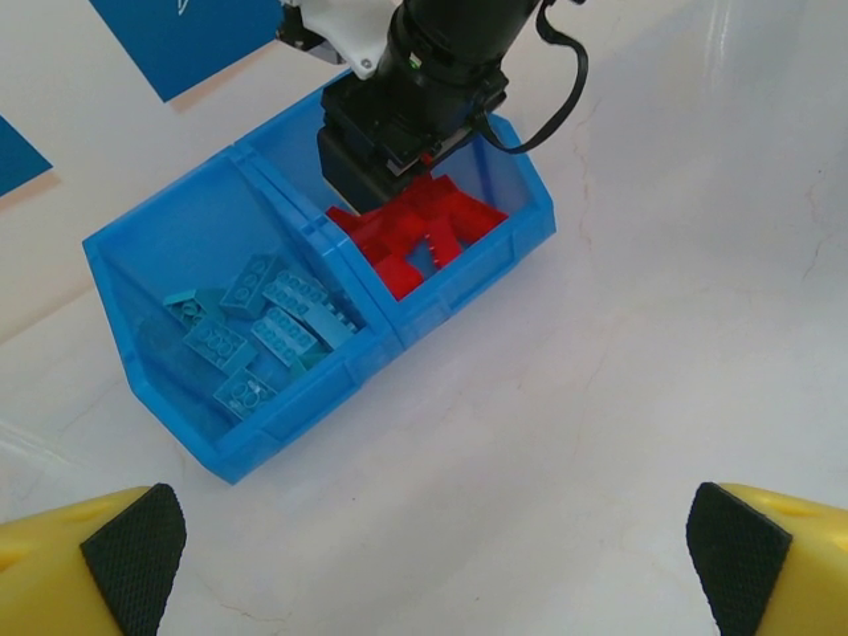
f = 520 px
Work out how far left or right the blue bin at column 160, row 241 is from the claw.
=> About 239 mm left, I think.
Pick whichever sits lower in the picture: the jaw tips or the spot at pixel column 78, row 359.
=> The jaw tips are lower in the picture.
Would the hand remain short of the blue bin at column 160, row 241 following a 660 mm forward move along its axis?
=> No
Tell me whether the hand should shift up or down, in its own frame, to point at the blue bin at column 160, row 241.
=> It's down in the gripper's frame.
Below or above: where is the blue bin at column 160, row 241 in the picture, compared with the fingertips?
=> In the picture, the blue bin at column 160, row 241 is above the fingertips.
